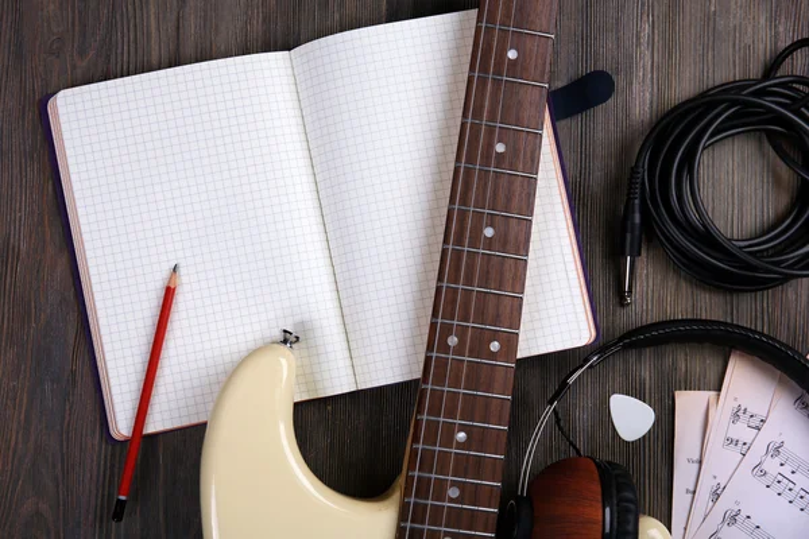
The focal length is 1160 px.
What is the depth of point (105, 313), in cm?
70.2
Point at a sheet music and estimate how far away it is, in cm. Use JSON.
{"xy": [732, 429], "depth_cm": 71.5}
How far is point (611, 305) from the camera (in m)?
0.728
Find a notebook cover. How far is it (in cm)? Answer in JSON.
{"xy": [74, 256], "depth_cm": 71.0}
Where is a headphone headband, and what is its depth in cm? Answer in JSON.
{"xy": [666, 337], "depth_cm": 67.1}
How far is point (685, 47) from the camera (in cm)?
73.3
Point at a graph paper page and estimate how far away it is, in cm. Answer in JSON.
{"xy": [201, 220], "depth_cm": 70.0}
